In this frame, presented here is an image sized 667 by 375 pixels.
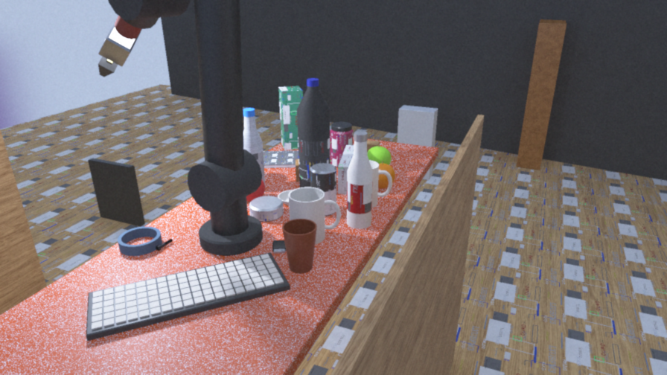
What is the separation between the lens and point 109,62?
1055 millimetres

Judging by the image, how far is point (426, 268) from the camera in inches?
38.91

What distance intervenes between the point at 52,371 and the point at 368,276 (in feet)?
6.429

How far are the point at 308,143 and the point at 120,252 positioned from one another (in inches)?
20.72

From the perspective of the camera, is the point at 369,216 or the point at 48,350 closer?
the point at 48,350

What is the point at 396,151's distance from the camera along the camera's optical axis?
1.665m

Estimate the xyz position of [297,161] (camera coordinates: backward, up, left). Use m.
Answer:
(-1.433, 0.076, 0.107)

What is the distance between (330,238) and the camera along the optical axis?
3.673 ft

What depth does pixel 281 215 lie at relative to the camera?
3.985 ft

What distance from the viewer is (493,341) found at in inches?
84.06

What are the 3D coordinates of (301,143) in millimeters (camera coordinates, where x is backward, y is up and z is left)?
(-1297, 117, 87)

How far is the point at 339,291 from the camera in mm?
933

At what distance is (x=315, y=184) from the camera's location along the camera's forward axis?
1.188 m

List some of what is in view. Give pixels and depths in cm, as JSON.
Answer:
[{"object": "bottle", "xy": [359, 185], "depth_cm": 111.5}, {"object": "box", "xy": [289, 115], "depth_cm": 163.6}, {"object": "mug", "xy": [312, 209], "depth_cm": 105.6}, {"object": "cup", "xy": [300, 244], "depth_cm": 95.1}]

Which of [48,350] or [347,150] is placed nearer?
[48,350]

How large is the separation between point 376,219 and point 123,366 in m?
0.655

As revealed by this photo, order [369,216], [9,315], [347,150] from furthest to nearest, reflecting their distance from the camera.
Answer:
1. [347,150]
2. [369,216]
3. [9,315]

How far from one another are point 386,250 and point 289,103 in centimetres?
145.7
